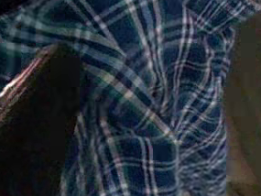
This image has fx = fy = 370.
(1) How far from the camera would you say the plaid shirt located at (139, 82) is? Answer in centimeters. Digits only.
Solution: 11.4
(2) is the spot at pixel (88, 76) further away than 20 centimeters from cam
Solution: no
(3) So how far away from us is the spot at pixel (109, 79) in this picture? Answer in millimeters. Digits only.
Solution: 113
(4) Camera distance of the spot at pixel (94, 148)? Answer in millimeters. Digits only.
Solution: 126
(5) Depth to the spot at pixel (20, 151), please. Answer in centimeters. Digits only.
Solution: 7.1
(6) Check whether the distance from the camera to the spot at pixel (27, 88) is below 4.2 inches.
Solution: yes
